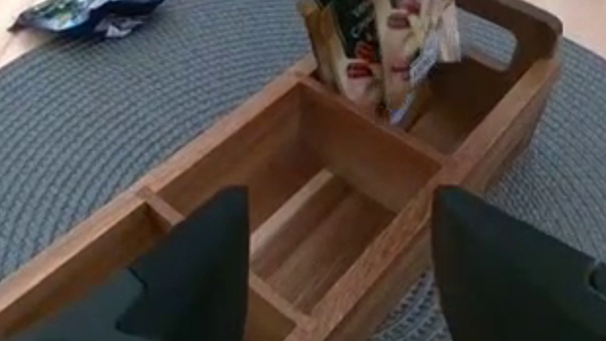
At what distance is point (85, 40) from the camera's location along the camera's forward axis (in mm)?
327

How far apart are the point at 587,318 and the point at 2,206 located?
243mm

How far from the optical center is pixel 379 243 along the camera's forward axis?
0.20 meters

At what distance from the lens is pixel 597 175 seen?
0.28 meters

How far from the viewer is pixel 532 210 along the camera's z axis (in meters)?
0.27

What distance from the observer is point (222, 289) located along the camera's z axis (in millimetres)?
82

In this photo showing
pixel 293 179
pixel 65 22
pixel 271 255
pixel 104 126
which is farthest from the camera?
pixel 65 22

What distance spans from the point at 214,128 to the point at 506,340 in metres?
0.16

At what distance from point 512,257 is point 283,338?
0.12m

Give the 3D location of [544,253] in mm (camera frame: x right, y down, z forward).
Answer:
(30, 10, 80)

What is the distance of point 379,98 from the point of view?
9.75 inches

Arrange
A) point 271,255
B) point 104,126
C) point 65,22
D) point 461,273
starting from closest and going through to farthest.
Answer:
point 461,273 < point 271,255 < point 104,126 < point 65,22

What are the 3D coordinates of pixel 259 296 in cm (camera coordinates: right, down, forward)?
(-1.2, 3.5, 18.4)

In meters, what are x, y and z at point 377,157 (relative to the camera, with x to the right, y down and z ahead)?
(0.028, -0.005, 0.240)

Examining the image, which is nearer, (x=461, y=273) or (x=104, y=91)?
(x=461, y=273)

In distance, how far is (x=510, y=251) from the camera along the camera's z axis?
8.1 centimetres

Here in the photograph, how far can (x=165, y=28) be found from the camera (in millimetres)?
337

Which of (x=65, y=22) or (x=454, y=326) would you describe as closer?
(x=454, y=326)

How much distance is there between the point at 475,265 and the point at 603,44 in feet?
1.00

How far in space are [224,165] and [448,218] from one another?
0.462 ft

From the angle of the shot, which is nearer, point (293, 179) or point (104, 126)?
point (293, 179)

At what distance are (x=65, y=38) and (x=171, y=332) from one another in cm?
30.1

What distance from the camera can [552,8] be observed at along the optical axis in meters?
0.37
